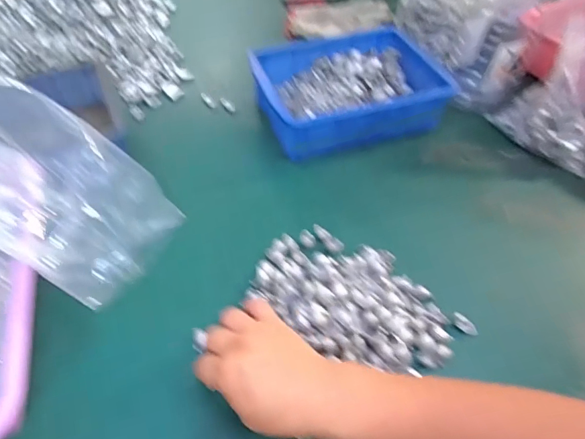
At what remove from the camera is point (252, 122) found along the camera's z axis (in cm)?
61.4

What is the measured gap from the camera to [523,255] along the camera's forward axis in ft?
1.66

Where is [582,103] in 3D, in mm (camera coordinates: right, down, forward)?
(350, -143, 560)

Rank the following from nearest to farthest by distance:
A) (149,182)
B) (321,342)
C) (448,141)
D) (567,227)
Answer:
(321,342), (149,182), (567,227), (448,141)

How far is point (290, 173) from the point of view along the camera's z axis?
56.2cm

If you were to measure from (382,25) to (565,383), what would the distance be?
1.917ft

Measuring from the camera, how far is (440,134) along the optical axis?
0.61 metres

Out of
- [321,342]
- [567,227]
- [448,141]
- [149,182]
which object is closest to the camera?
[321,342]

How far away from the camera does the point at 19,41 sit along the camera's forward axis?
59.7 cm

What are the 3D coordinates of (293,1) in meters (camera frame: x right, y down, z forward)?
(-0.001, -0.405, 0.784)

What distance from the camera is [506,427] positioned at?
287 millimetres

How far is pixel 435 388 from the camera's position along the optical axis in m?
0.30

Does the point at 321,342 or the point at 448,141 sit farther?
the point at 448,141

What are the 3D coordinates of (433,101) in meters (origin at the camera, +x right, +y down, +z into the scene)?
(0.179, -0.153, 0.571)

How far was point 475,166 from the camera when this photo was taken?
0.59 metres

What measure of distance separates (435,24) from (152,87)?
0.45 meters

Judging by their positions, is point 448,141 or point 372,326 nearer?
point 372,326

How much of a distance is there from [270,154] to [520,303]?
0.34 m

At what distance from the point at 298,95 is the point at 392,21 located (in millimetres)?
271

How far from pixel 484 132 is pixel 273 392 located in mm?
495

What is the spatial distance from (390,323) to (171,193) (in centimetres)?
30.8

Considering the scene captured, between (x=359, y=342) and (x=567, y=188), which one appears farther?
(x=567, y=188)

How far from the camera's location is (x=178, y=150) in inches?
22.83
